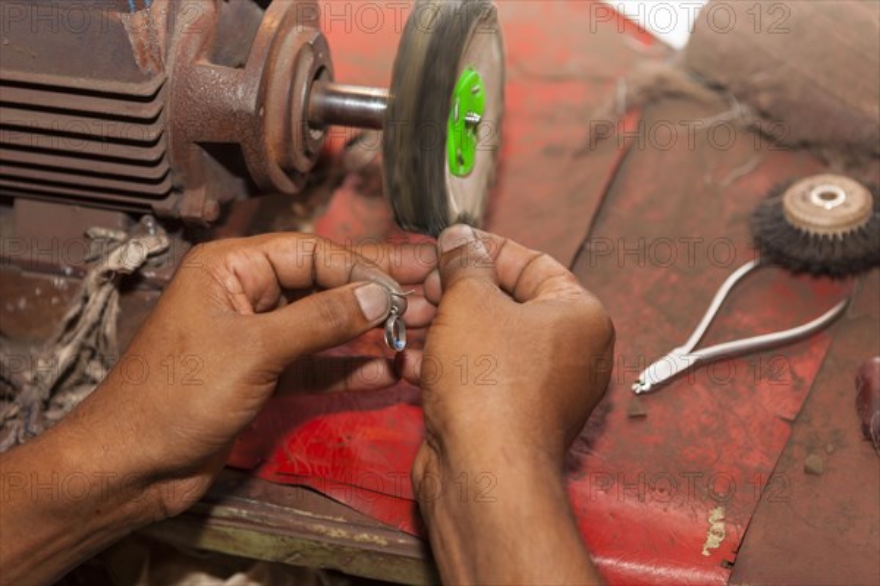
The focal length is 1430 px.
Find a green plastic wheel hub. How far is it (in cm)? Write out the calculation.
Position in the image: (465, 122)
Endpoints: (458, 176), (471, 68)
Span in the image = sqrt((471 - 458)**2 + (176 - 68)**2) = 109 px
Actual span ~ 6.2 cm
Depth = focal length * actual span / span in the image = 1430 * 6.2 / 109 = 81.3 cm
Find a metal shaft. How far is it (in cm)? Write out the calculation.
Position in the image: (346, 106)
Endpoints: (308, 103), (386, 109)
Span in the image = sqrt((386 - 308)**2 + (109 - 103)**2) = 78 px
Actual span ~ 4.4 cm
Depth = focal length * actual span / span in the image = 1430 * 4.4 / 78 = 80.7 cm
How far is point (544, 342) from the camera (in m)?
0.655
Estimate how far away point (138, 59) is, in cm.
75.4
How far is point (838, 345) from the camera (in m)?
0.823
